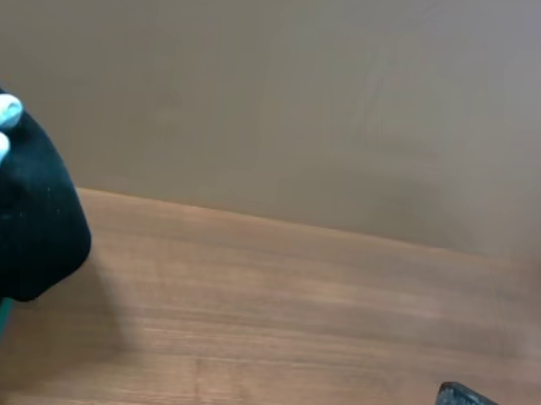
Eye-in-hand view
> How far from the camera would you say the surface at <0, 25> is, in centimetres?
Looks like 49.2 centimetres.
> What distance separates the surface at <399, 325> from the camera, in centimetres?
It's roughly 53.2 centimetres from the lens.
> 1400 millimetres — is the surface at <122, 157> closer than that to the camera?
yep
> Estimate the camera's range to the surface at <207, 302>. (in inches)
Maybe 18.2 inches.
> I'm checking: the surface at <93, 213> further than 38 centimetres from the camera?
yep
